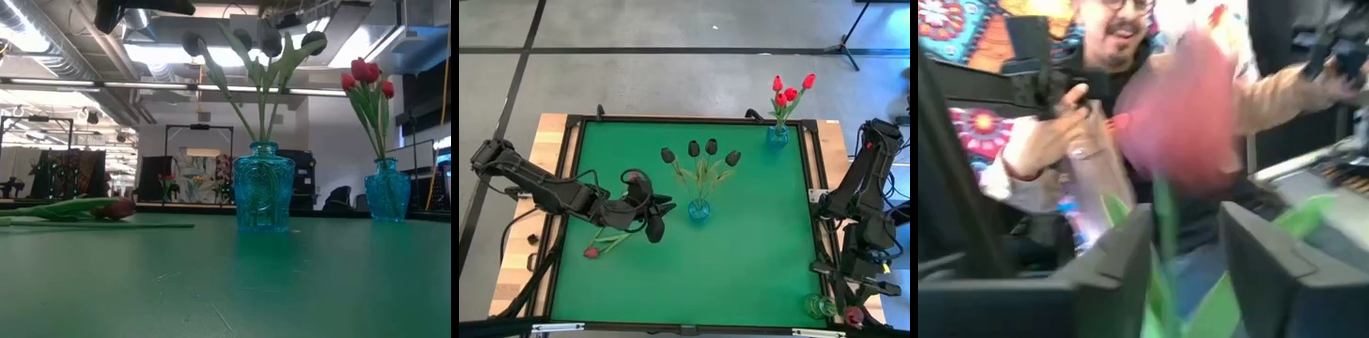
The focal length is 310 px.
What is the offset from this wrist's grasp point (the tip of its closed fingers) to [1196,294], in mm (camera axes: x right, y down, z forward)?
(94, 235, 500)

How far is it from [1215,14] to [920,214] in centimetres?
197.9

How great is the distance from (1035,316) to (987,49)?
5.128ft

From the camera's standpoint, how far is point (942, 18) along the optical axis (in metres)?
1.236

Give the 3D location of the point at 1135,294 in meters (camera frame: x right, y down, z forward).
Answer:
(-0.002, 0.031, 0.076)

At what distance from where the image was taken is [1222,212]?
0.323 ft

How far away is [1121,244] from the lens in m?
0.073

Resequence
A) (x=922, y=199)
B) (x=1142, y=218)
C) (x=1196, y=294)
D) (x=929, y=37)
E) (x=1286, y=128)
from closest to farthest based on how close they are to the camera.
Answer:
(x=1142, y=218)
(x=922, y=199)
(x=1196, y=294)
(x=929, y=37)
(x=1286, y=128)

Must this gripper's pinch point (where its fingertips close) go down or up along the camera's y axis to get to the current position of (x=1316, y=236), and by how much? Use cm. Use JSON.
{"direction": "down", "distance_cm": 15.2}

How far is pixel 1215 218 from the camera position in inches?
27.47

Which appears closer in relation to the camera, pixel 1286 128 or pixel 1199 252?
pixel 1199 252

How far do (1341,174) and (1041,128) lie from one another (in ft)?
7.941

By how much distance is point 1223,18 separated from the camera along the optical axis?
180.5 cm

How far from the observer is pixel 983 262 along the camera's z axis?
0.422ft

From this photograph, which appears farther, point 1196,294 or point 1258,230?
point 1196,294

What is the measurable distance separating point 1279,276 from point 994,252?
0.395 feet

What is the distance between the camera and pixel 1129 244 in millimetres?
73

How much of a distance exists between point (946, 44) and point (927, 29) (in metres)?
0.076

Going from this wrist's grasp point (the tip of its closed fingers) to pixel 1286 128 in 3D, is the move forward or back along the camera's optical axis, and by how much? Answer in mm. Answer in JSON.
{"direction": "forward", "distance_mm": 2198}

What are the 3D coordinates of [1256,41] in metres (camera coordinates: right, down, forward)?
(0.729, -0.826, 1.931)

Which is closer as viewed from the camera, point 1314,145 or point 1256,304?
point 1256,304

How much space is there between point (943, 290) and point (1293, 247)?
6.8 centimetres

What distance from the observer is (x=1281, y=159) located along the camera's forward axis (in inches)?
95.22

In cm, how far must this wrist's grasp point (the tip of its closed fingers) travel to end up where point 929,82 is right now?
10.7

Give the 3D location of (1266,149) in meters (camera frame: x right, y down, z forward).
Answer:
(0.963, -0.152, 2.345)

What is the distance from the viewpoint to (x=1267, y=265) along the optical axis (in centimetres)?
6.7

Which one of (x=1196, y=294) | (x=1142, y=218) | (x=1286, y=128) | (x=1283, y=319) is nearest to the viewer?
(x=1283, y=319)
